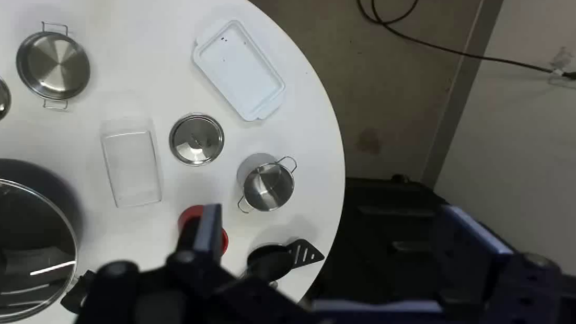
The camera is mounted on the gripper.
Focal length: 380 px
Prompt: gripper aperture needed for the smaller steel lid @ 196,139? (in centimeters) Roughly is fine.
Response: 10 cm

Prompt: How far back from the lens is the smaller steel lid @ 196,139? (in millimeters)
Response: 674 mm

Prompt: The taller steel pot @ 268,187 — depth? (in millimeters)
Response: 667 mm

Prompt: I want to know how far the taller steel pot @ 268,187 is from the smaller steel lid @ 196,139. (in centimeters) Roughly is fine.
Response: 15 cm

